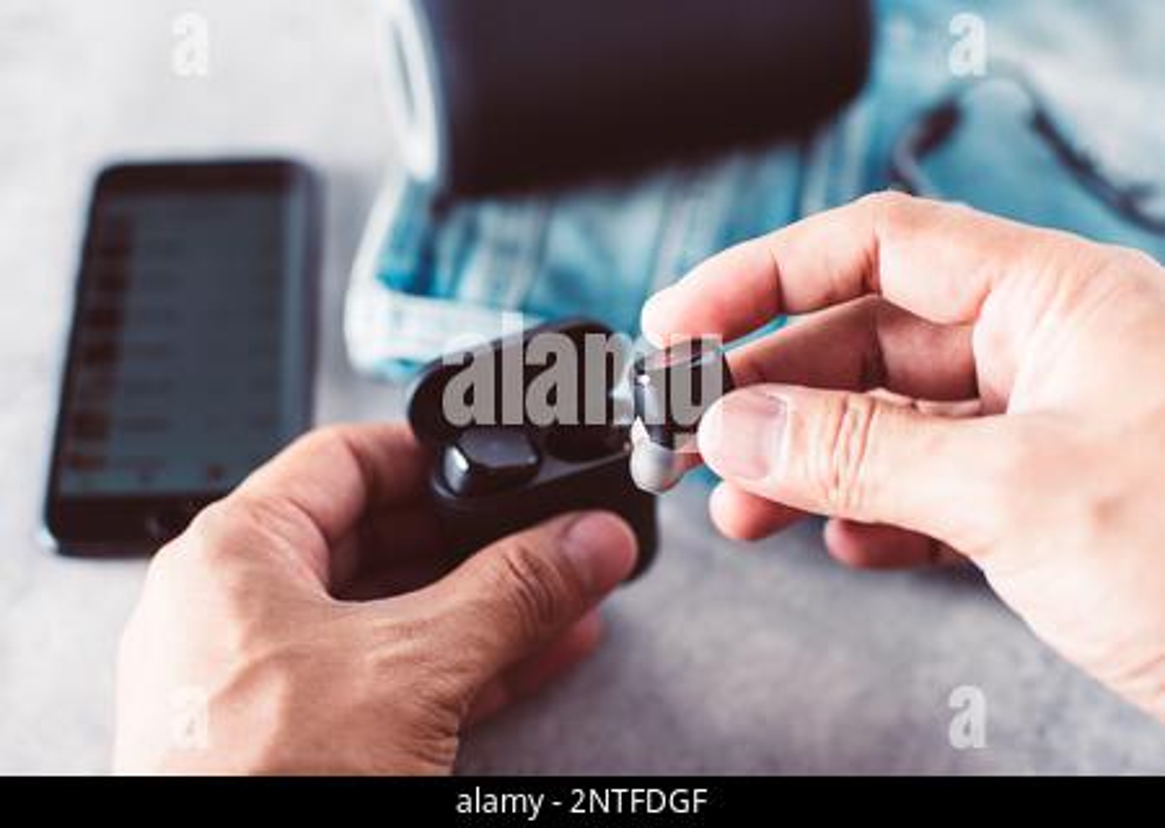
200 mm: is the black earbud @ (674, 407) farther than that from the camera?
Yes.
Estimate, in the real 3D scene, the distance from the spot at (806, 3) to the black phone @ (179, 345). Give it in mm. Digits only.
199
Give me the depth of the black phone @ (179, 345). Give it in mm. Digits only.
533
